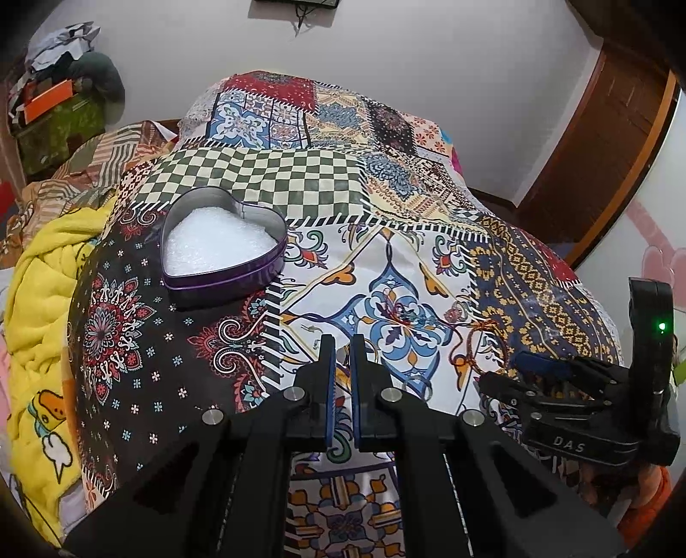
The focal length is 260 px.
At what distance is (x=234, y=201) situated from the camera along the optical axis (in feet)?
0.66

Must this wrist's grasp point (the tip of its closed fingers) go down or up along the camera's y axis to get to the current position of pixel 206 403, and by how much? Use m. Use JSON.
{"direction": "down", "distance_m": 0.035}

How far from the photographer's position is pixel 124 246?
16.4 centimetres

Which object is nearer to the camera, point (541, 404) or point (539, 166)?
point (541, 404)

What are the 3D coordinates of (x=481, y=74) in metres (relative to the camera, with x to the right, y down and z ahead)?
(0.840, -1.233, 1.092)

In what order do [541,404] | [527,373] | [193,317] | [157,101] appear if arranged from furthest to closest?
[157,101] → [527,373] → [193,317] → [541,404]

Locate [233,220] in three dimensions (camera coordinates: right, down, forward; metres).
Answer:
(-0.091, -0.046, 0.200)

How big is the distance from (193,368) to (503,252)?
34.3 centimetres

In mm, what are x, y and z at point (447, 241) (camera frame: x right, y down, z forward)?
(110, -38, 266)

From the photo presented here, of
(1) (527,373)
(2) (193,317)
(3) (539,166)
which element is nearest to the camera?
(2) (193,317)

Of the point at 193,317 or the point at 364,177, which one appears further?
the point at 364,177

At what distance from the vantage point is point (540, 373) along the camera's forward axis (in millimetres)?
176

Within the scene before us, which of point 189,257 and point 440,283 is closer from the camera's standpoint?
point 189,257

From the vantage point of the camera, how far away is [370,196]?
0.26 m

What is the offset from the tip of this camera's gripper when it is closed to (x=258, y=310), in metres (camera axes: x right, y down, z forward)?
(-0.059, -0.011, 0.046)

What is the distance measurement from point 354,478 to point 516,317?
0.769 ft

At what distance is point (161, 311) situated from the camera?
0.15 metres

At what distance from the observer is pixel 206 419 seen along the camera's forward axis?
2.49 inches

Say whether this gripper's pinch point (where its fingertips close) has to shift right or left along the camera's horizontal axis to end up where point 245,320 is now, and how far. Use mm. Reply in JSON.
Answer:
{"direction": "left", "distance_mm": 66}

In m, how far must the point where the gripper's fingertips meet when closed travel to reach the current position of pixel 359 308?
0.07

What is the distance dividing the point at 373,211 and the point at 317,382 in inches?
7.65

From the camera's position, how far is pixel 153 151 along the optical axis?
598 mm

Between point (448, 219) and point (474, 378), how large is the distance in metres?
0.18

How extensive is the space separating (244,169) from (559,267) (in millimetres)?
439

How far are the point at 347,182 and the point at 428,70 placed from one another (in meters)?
1.43

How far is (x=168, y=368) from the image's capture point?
12.5 centimetres

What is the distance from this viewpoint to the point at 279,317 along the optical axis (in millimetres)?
175
